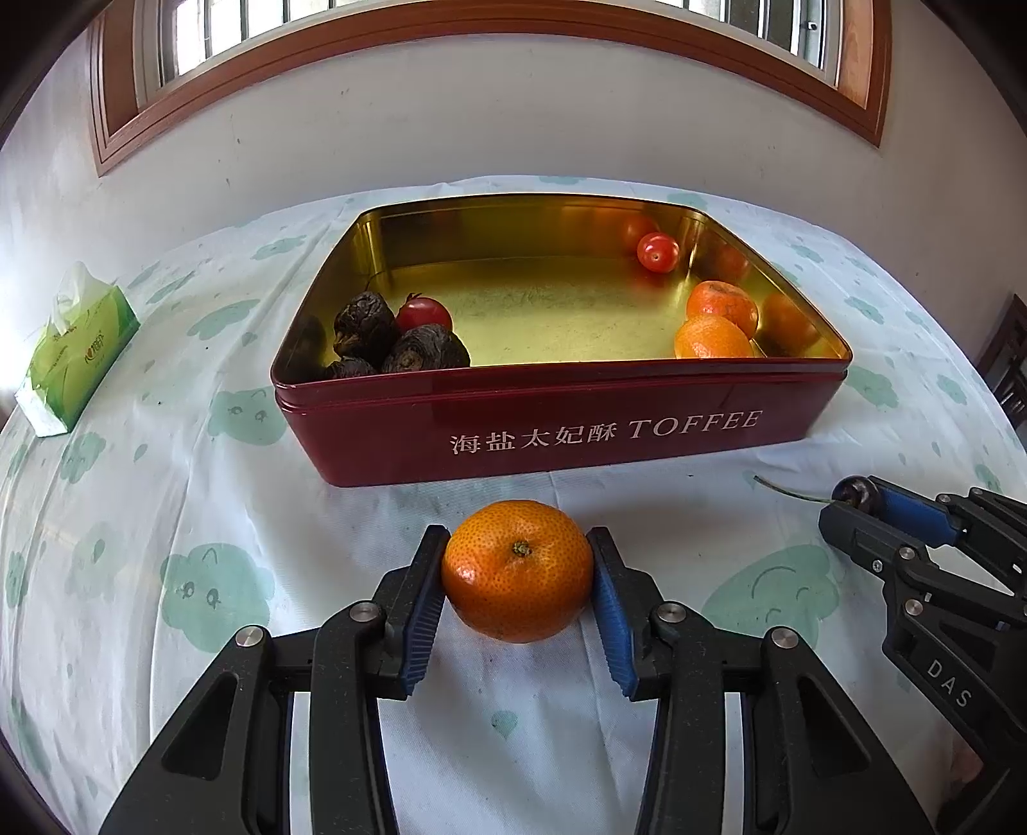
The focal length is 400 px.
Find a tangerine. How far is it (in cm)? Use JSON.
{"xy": [518, 561], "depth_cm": 9.4}
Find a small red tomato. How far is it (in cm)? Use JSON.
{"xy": [658, 250], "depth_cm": 23.9}
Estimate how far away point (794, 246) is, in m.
0.35
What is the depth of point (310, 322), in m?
0.14
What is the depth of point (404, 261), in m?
0.24
